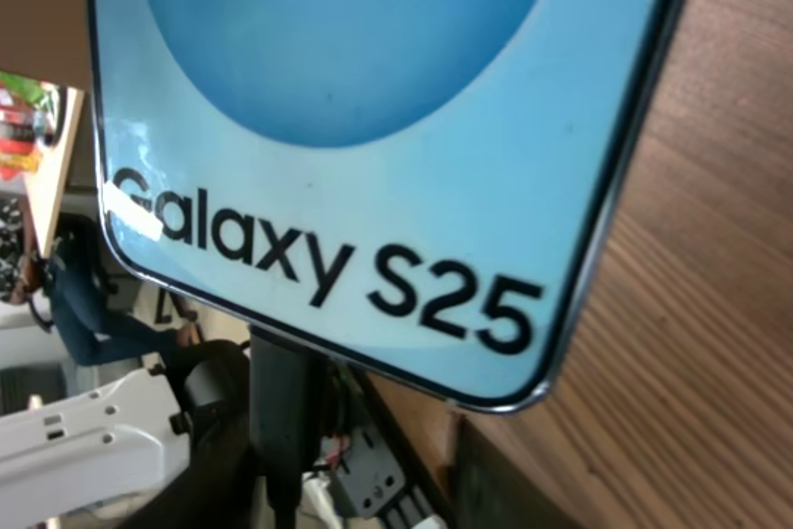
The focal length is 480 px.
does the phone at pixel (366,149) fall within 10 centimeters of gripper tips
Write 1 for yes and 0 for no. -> 1
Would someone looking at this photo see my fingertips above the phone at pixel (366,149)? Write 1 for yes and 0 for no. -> 0
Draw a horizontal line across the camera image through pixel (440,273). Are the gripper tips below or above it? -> below
